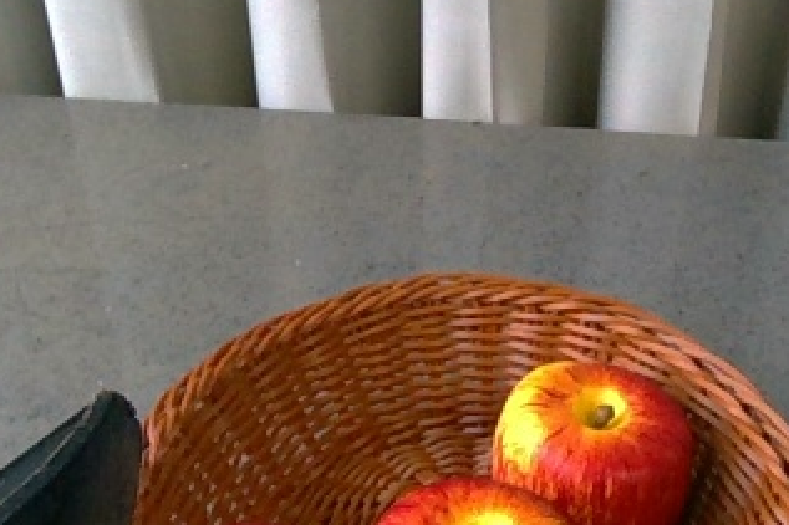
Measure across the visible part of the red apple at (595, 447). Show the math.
True span ≈ 7.1 cm
Edges: (521, 382), (676, 519)
Apparent span = √((676 − 521)² + (519 − 382)²) = 207 px
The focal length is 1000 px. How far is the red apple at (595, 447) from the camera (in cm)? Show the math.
Distance from the camera = focal length × true span / apparent span = 1000 × 7.1 / 207 = 34.3 cm
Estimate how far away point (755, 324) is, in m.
0.513
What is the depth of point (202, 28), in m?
0.732
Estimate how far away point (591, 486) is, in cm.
32.6
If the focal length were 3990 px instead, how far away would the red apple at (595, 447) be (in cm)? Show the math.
Distance from the camera = focal length × true span / apparent span = 3990 × 7.1 / 207 = 136.9 cm
